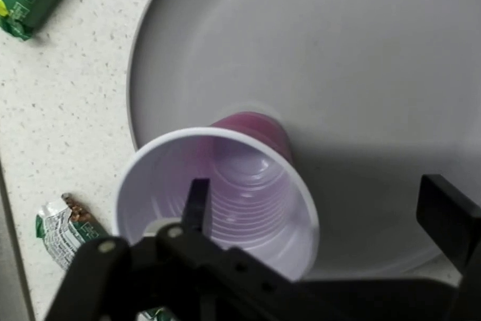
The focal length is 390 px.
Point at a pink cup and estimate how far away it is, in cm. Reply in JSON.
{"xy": [232, 152], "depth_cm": 27.0}
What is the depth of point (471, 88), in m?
0.25
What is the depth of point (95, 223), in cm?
30.8
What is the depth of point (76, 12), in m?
0.27
